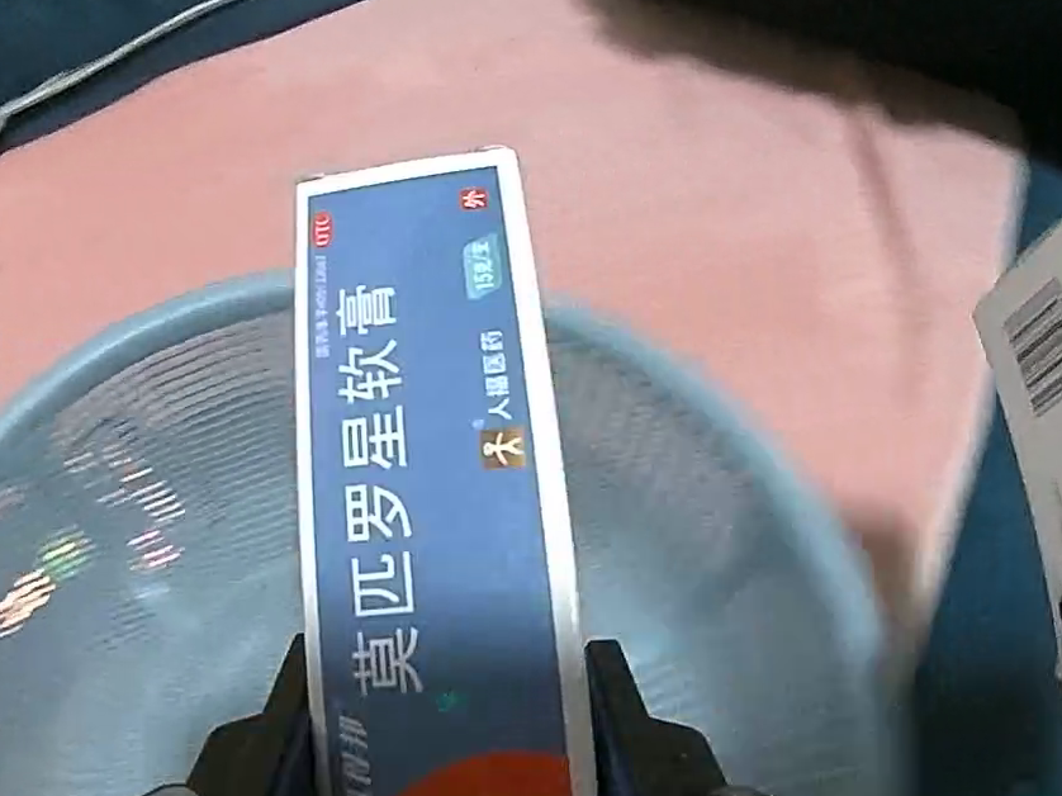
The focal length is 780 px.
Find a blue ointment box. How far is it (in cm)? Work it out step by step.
Pixel: (437, 532)
Opposite edges: (303, 605), (575, 578)
Size in pixels = sqrt((575 - 303)^2 + (605 - 578)^2) = 273 px
Physical size: about 3.7 cm
Distance from the camera = focal length * physical size / size in pixels = 780 * 3.7 / 273 = 10.6 cm
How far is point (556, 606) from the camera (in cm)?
10.1
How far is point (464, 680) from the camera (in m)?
0.099
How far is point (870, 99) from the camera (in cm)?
38.8
